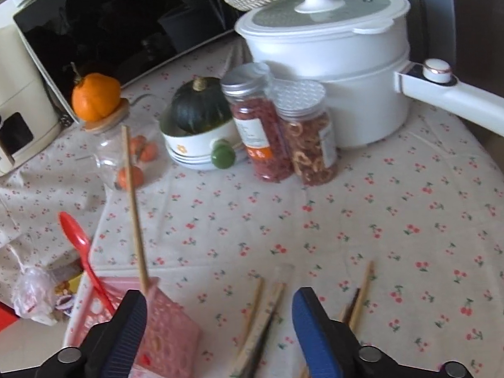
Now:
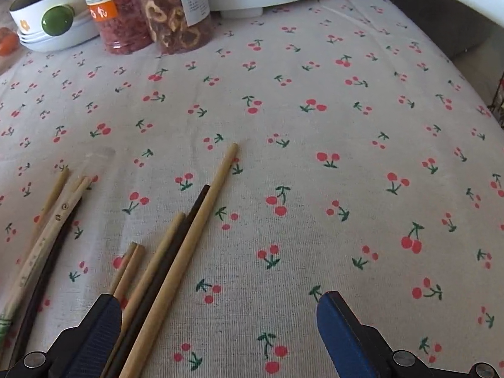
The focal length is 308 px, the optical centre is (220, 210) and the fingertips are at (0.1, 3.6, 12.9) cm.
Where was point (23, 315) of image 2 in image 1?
[246, 372]
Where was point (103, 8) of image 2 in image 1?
[262, 151]
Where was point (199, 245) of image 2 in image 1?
[358, 325]
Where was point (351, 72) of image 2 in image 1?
[432, 198]
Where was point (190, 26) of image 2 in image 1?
[326, 168]
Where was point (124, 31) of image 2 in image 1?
[275, 166]
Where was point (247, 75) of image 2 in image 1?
[369, 207]
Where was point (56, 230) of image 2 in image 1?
[268, 319]
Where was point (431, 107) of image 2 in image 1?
[482, 217]
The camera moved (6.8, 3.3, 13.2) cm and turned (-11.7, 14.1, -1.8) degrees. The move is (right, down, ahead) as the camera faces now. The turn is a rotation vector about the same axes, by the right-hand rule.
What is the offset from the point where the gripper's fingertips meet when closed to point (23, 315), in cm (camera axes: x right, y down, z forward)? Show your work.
In image 1: (246, 372)
Lens distortion: too large to triangulate
Depth ≈ 14.2 cm
Right of the camera ≈ -11.3 cm
Down from the camera ≈ 6.0 cm
Offset = (right, down, depth) - fingertips = (-11.3, 6.0, 14.2) - (0.1, 3.6, 12.9) = (-11.4, 2.4, 1.3) cm
Is that point where the fingertips would close? no
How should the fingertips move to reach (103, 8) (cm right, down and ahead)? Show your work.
In image 1: (262, 151)
Lens distortion: too large to triangulate
Depth ≈ 21.3 cm
Right of the camera ≈ -10.3 cm
Down from the camera ≈ -17.7 cm
Offset = (right, down, depth) - fingertips = (-10.3, -17.7, 21.3) - (0.1, 3.6, 12.9) = (-10.4, -21.3, 8.4) cm
Is that point where the fingertips would close? no
